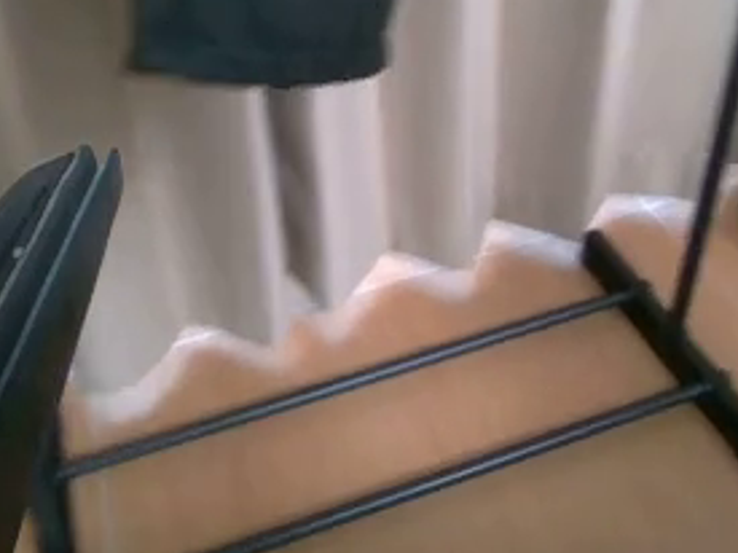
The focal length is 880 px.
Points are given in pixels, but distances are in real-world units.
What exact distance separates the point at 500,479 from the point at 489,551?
0.087m

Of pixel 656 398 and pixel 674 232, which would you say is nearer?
pixel 656 398

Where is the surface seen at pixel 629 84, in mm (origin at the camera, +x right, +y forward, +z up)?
(354, 1176, 263)

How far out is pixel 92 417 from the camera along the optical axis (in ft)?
3.554

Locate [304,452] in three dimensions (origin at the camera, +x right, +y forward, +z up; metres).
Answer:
(-0.075, 1.034, -0.201)

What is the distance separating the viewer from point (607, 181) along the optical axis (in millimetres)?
1247

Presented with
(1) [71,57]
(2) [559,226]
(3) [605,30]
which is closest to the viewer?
(1) [71,57]

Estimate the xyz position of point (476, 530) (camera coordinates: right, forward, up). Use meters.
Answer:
(0.114, 0.957, -0.267)

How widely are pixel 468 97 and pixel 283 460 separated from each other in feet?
1.537

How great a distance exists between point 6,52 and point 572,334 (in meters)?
0.750

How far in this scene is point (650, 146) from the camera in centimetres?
123.4

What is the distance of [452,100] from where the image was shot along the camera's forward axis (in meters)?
1.002

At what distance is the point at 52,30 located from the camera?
0.802 meters

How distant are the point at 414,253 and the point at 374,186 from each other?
0.443ft

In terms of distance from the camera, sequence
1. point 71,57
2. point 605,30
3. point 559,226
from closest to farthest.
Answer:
1. point 71,57
2. point 605,30
3. point 559,226

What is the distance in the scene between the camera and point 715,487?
3.208ft

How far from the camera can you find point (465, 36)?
3.076ft

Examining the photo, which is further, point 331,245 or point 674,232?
point 674,232

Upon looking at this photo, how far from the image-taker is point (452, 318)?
1.179 m

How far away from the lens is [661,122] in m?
1.202

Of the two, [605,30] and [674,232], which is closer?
[605,30]

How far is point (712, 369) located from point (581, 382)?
154 millimetres

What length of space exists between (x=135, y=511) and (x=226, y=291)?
27.0 cm
